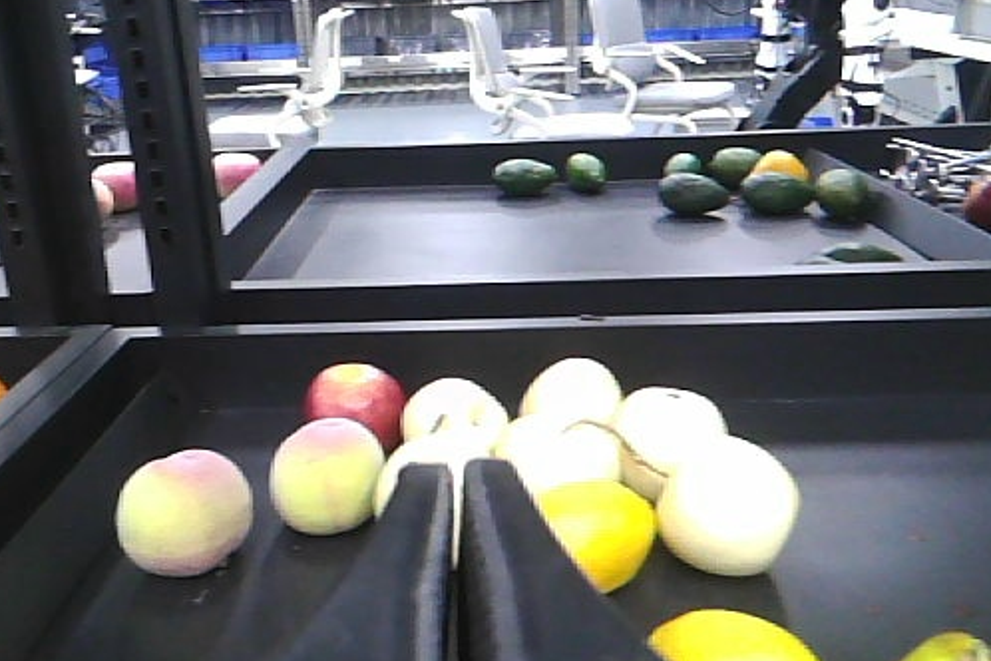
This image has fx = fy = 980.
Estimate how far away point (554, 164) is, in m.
1.565
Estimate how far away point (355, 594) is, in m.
0.085
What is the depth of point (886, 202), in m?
1.265
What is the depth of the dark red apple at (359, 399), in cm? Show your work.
Physical size ≈ 7.0 cm
Opposite edges: (312, 381), (399, 415)
Size in the image = √((399 - 312)² + (415 - 381)²) = 93 px
Depth = focal length · physical size / size in the image = 980 · 7.0 / 93 = 73.8 cm
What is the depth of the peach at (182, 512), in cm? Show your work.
Physical size ≈ 8.1 cm
Opposite edges: (116, 512), (251, 512)
Size in the image = 251 - 116 = 135 px
Depth = focal length · physical size / size in the image = 980 · 8.1 / 135 = 58.8 cm
